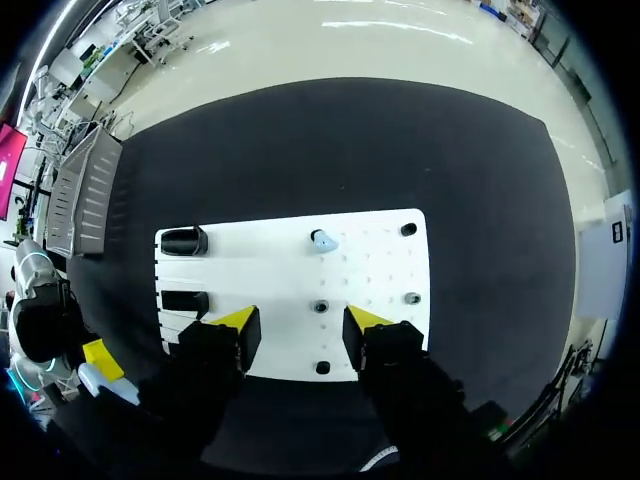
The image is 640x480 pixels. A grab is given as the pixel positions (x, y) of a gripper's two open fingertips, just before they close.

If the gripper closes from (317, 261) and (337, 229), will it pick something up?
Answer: Yes

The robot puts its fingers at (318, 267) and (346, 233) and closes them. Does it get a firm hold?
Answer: Yes

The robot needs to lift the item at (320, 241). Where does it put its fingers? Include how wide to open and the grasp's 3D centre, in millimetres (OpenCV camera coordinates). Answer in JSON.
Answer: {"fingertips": [[314, 260], [338, 229]], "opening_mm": 33, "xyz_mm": [15, 10, 178]}

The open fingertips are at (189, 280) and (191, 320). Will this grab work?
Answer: Yes

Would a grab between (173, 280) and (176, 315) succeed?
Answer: Yes

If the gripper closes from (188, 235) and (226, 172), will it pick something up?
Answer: No

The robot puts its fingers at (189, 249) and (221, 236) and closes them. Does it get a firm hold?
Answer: No

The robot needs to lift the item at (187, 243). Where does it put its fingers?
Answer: [[189, 267], [191, 220]]

